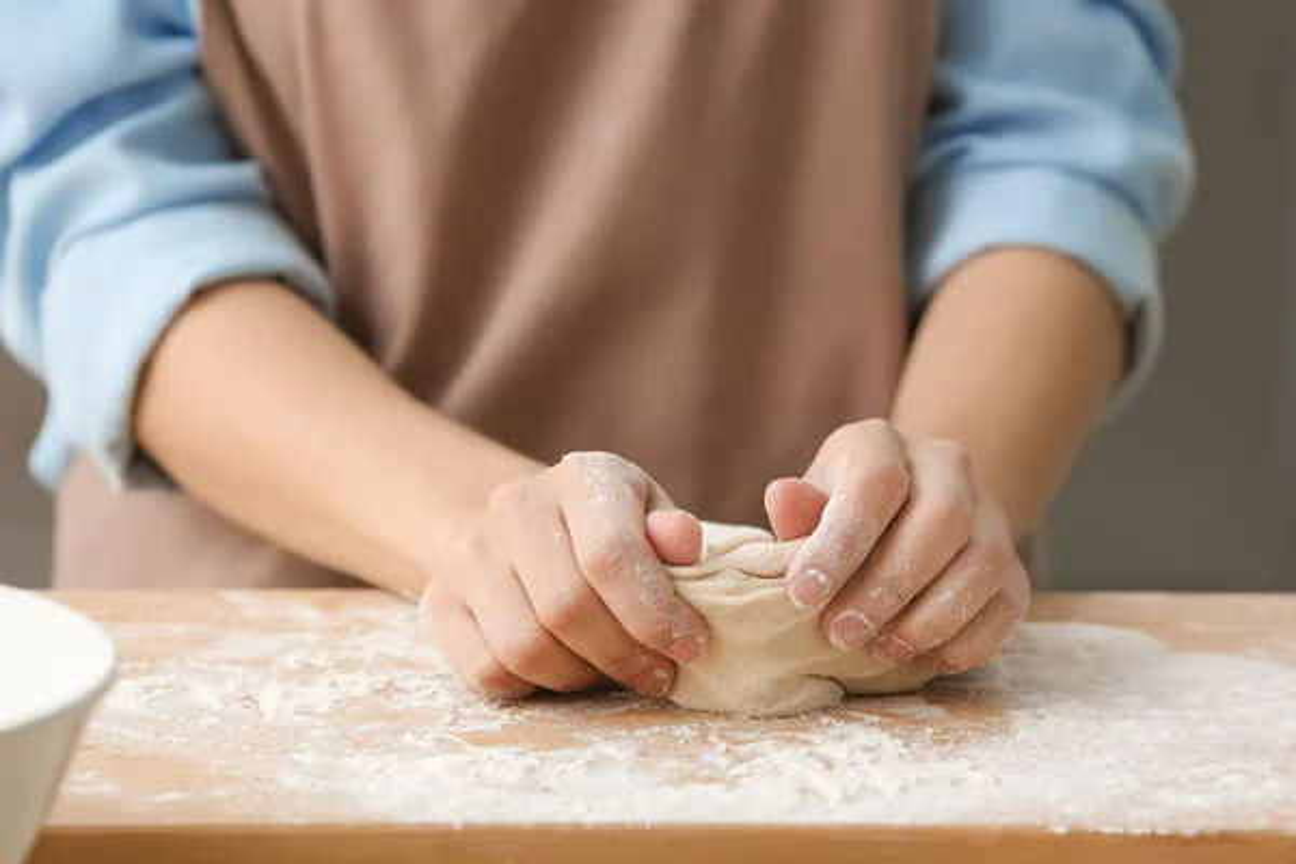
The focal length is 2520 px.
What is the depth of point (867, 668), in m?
0.968
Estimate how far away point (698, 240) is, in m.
1.219
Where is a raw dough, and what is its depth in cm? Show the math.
Location: (767, 636)
Edges: (670, 569), (903, 692)
Span in the image = √((903 − 670)² + (692 − 569)²) = 263 px
Physical span ≈ 10.0 cm
Depth = focal length × physical span ÷ span in the image = 2520 × 10.0 ÷ 263 = 95.8 cm
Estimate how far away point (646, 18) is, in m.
1.216
